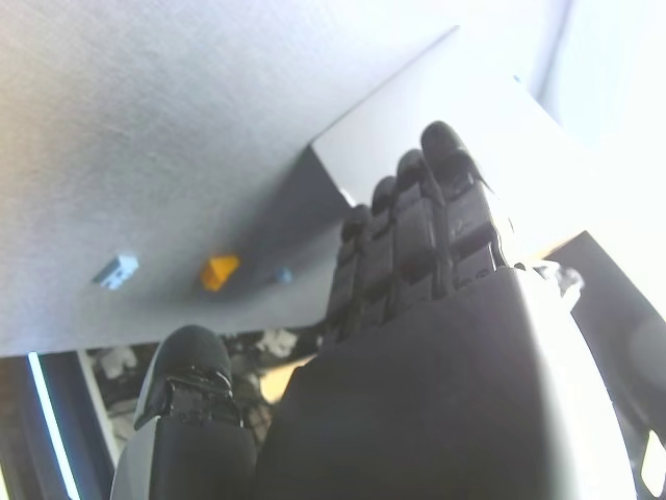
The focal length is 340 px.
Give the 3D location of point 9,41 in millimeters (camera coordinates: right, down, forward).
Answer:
(-138, -89, 130)

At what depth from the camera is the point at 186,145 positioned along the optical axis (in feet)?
0.721

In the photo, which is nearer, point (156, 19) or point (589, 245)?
point (156, 19)

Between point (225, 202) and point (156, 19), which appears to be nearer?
point (156, 19)

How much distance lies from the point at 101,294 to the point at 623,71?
517 mm

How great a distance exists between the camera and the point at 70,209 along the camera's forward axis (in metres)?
0.216

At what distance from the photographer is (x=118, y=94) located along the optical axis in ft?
0.559

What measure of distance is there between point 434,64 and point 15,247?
0.313 metres

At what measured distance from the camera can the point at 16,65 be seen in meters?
0.137

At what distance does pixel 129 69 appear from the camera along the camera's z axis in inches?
6.44

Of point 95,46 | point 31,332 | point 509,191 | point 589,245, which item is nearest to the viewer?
point 95,46

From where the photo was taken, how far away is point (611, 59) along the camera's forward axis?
12.02 inches

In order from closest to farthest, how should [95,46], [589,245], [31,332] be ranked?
[95,46]
[31,332]
[589,245]

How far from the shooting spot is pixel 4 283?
24.0cm

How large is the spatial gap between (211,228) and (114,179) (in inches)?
4.03

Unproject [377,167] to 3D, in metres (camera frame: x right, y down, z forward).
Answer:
(0.015, -0.073, 0.253)

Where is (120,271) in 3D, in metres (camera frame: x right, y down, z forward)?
(-0.195, 0.004, 0.282)

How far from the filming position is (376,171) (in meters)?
0.252

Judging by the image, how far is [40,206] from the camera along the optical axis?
202 mm

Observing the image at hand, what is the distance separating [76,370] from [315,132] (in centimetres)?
62.3

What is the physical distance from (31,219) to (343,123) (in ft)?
0.710

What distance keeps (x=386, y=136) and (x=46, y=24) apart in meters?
0.191

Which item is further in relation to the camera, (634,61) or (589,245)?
(589,245)
